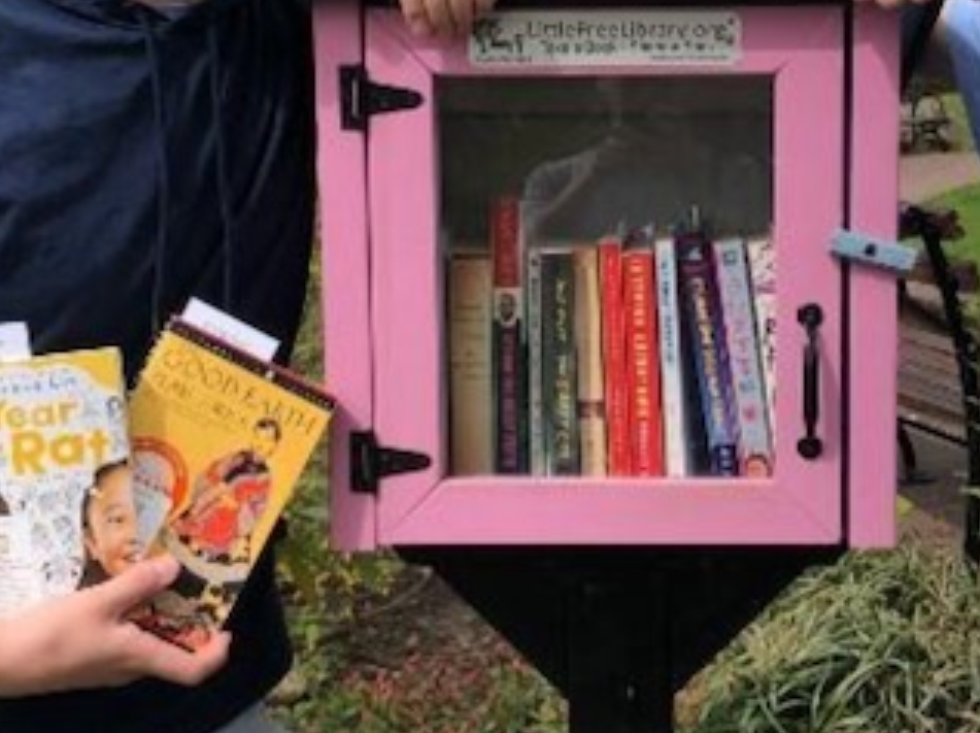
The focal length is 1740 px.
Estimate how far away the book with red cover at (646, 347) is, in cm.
186.3
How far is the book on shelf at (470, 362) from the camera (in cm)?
184.7
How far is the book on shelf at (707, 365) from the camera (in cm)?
185.7
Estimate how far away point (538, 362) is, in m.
1.877
